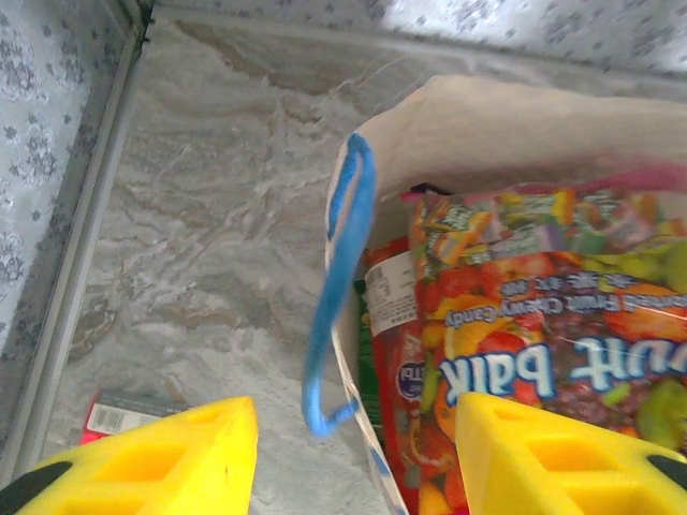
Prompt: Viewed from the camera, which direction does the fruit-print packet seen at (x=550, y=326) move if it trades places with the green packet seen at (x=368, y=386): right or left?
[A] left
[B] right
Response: [A] left

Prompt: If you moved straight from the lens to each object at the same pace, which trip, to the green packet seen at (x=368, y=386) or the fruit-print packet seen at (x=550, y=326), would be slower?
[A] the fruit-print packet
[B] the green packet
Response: [B] the green packet

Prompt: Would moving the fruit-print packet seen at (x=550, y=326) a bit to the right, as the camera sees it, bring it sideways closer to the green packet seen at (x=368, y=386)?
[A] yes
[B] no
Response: [B] no

